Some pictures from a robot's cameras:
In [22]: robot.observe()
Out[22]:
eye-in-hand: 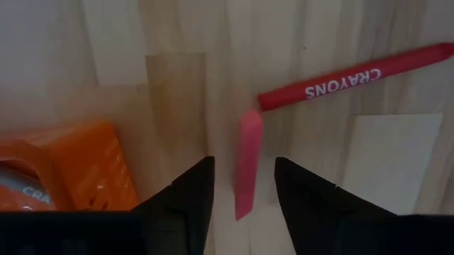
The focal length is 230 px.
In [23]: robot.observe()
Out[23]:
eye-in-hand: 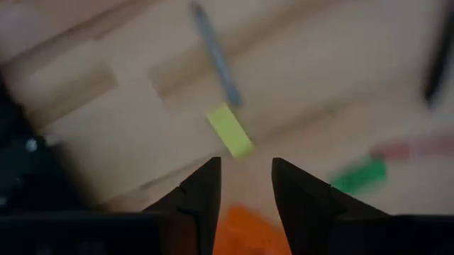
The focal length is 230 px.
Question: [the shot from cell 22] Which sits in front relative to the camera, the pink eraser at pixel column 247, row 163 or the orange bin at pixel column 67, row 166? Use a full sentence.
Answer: Between the pink eraser at pixel column 247, row 163 and the orange bin at pixel column 67, row 166, the one that comes first in depth is the orange bin.

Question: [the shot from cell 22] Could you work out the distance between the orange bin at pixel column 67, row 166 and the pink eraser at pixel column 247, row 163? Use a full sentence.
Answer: The actual distance between the orange bin at pixel column 67, row 166 and the pink eraser at pixel column 247, row 163 is close to 7.5cm.

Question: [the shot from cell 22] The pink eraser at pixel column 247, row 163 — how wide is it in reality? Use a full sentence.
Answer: The pink eraser at pixel column 247, row 163 measures 1.0cm across.

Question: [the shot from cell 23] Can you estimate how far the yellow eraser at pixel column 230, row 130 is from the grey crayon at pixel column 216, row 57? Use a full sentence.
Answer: As the crow flies, the grey crayon at pixel column 216, row 57 to the yellow eraser at pixel column 230, row 130 is 6.3cm.

